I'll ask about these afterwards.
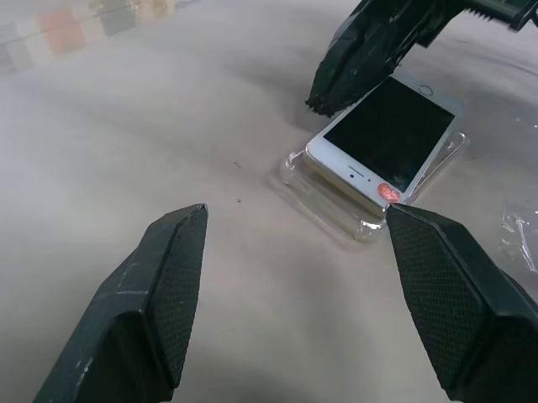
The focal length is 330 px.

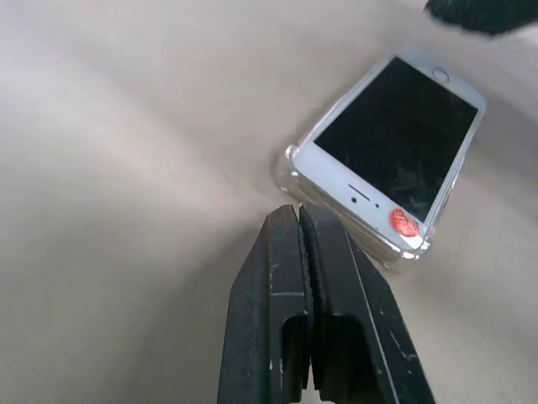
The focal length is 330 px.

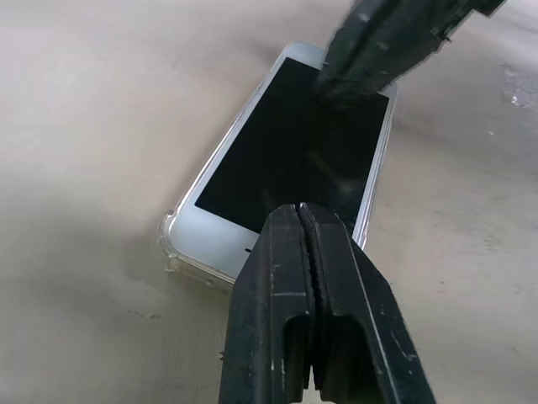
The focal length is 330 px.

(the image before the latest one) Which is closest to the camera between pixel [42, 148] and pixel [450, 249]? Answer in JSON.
{"answer": "pixel [42, 148]"}
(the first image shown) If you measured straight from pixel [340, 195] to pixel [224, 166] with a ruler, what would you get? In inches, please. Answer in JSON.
{"answer_in": 2.2}
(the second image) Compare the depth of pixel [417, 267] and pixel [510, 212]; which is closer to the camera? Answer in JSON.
{"answer": "pixel [417, 267]"}
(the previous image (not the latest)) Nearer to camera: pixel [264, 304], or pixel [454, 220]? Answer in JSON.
{"answer": "pixel [264, 304]"}
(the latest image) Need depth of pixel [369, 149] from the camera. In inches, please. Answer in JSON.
{"answer_in": 5.2}
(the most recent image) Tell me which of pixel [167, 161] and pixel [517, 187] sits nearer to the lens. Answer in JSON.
{"answer": "pixel [167, 161]"}
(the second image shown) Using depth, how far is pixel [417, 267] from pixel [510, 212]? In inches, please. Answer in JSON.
{"answer_in": 2.4}
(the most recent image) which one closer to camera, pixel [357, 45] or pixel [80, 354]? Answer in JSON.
{"answer": "pixel [80, 354]"}
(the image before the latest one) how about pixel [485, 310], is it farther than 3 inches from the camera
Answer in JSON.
{"answer": true}
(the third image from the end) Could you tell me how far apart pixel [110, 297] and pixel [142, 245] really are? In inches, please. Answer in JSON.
{"answer_in": 0.5}
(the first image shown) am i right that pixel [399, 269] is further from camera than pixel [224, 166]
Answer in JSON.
{"answer": false}
